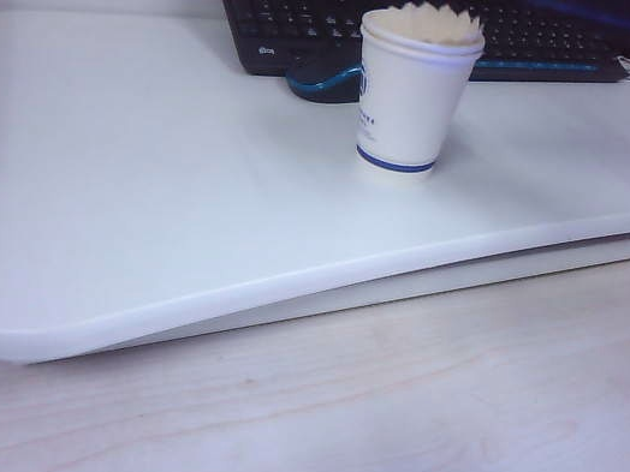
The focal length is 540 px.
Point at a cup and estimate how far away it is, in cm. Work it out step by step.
Pixel: (414, 78)
Edge pixels: (391, 170), (421, 41)
Size in pixels = sqrt((421 - 391)^2 + (170 - 41)^2) = 132 px
Real size: about 7.9 cm
Depth = focal length * real size / size in pixels = 540 * 7.9 / 132 = 32.3 cm
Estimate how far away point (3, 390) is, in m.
0.258
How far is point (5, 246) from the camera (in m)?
0.253
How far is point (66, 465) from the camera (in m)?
0.235
